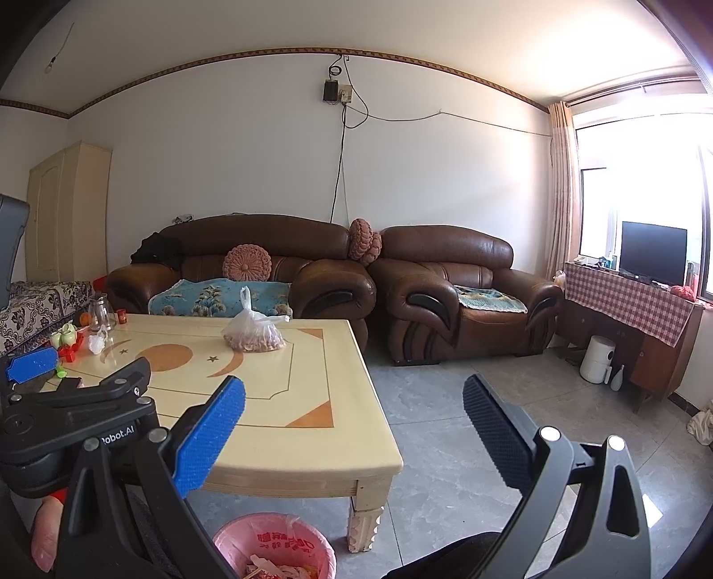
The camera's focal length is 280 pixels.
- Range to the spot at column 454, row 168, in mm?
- ~2282 millimeters
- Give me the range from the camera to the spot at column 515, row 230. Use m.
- ~2.497 meters
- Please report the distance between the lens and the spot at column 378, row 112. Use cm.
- ~208.1 centimeters
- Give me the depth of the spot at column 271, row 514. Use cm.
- ~44.4 centimeters
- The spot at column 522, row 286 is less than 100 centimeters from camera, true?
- No
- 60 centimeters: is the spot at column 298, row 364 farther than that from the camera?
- Yes
